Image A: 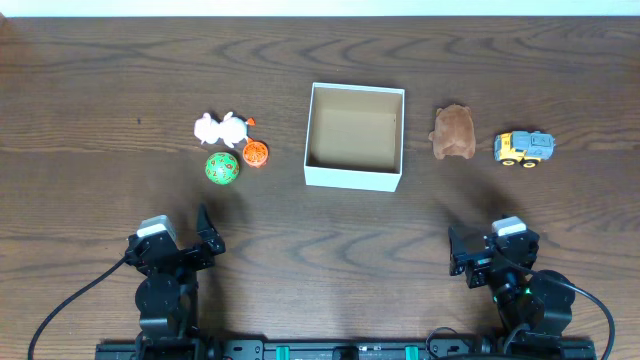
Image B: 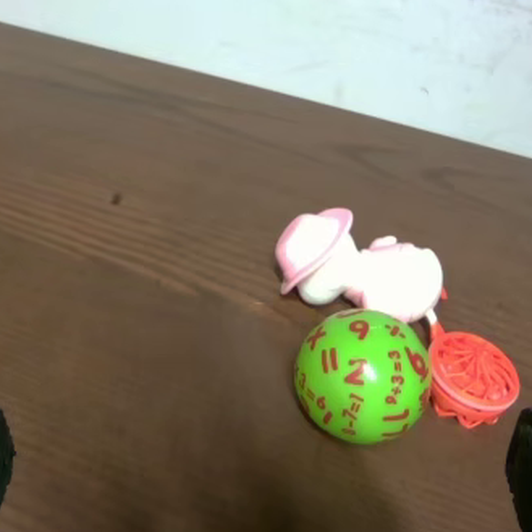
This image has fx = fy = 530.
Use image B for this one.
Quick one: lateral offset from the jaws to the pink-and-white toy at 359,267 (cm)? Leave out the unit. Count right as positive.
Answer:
+6.9
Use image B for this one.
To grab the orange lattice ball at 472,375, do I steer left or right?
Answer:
right
